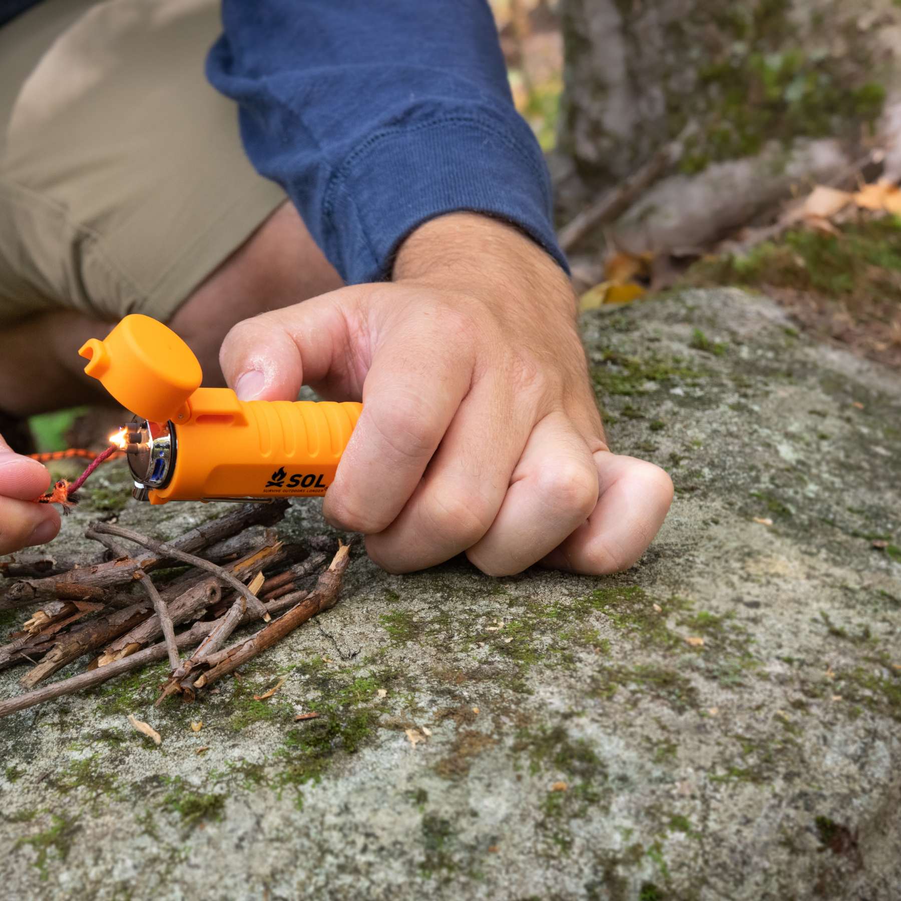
Measured in 3D, the distance from the spot at 427,339 to the chrome lighter housing at 150,456 is 7 centimeters.
The Euclidean distance from the spot at 431,684 to the orange lighter at 211,426 measures 8 centimeters.
The spot at 273,640 and the spot at 540,685 are 7 centimeters apart.
The estimated depth of the orange lighter from the camera is 31 centimeters.
The chrome lighter housing is at a depth of 31 centimeters.
The spot at 540,685 has a depth from the camera of 30 centimeters.
